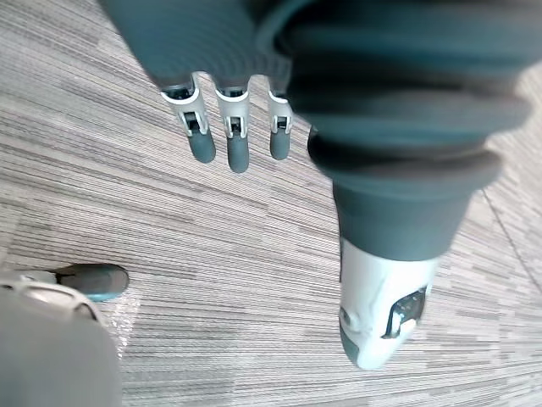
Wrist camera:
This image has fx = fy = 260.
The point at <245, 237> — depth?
I'd say 26.2 in.
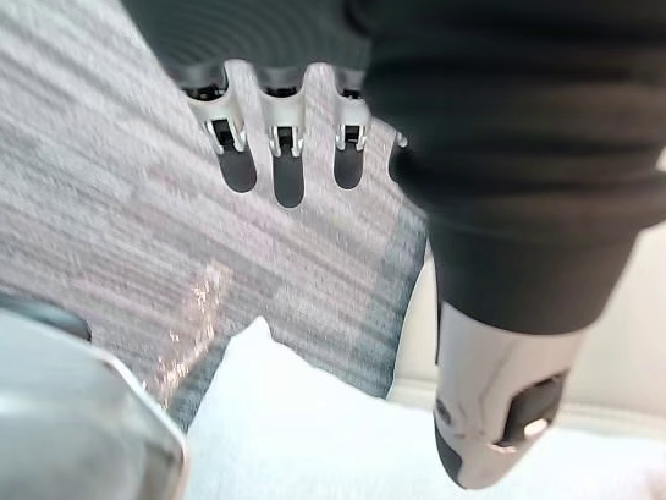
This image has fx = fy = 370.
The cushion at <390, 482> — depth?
I'd say 9.3 in.
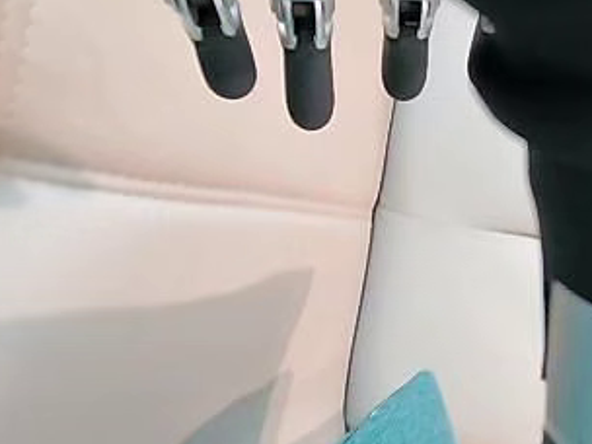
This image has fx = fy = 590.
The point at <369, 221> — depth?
I'd say 17.2 in.
